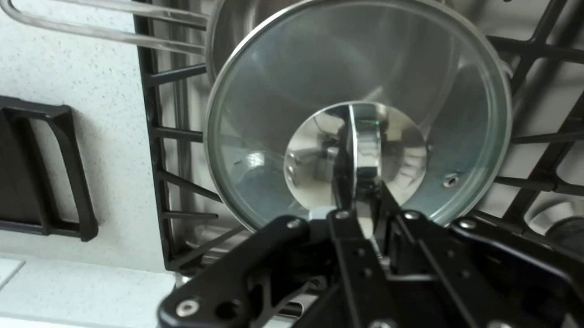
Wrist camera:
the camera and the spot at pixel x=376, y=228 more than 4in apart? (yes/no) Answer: yes
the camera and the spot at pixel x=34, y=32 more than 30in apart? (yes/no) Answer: no
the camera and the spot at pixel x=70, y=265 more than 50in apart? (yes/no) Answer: no
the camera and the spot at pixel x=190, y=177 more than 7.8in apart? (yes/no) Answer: yes
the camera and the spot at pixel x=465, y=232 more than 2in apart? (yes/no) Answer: yes
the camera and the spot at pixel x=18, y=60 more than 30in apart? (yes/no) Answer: no
